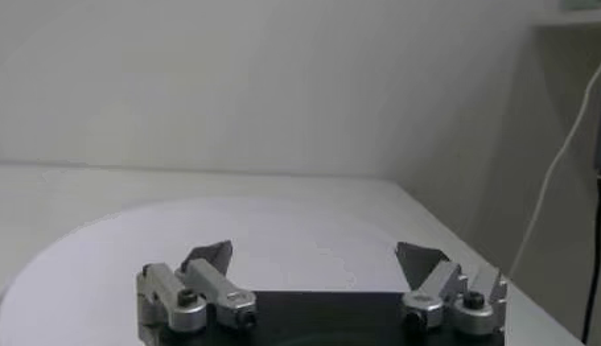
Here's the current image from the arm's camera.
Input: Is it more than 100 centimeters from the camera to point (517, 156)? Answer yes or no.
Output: no
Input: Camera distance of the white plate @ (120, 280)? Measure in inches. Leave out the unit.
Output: 13.8
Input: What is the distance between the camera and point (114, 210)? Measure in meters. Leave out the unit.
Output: 0.504
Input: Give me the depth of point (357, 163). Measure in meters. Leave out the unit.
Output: 0.719
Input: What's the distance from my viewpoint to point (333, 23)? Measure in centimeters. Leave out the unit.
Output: 64.3
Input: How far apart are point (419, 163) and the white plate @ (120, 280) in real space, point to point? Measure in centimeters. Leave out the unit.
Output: 53.4
